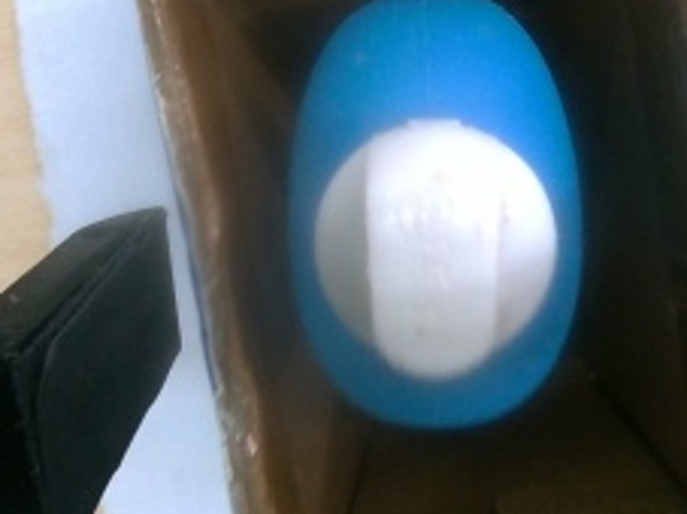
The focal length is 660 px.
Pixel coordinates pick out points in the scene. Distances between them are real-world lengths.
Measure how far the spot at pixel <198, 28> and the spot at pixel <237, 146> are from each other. Looks like 2.6 centimetres.
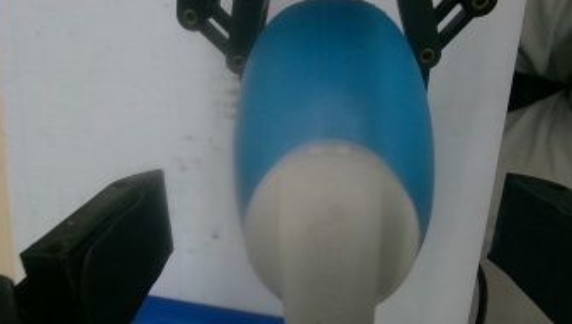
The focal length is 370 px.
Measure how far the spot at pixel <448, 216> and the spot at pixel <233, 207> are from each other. Looks like 20.7 centimetres.
